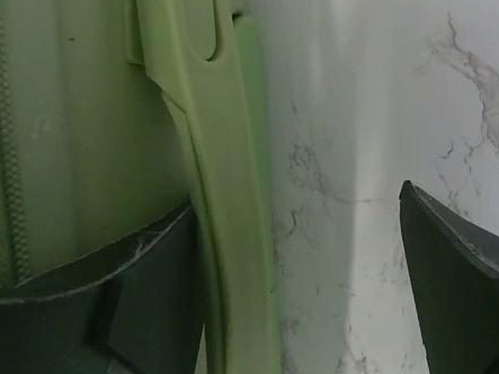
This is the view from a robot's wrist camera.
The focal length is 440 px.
<question>If the photo were rotated 180 degrees, which side of the zipper at column 9, row 242 would the green carry handle at column 185, row 38 be on, left or right?</question>
<answer>left</answer>
<question>If someone at the camera is told to take the leftmost of the two, which do they pick, the zipper at column 9, row 242 or the green carry handle at column 185, row 38?</question>
<answer>the zipper</answer>
<question>If a banner gradually covered the image from the bottom up, which of the green carry handle at column 185, row 38 or the zipper at column 9, row 242 would be hidden first?</question>
<answer>the zipper</answer>
<question>Viewing this photo on a small screen that starts at the top and scrolls down, which of the green carry handle at column 185, row 38 or the zipper at column 9, row 242 comes into view first?</question>
<answer>the green carry handle</answer>
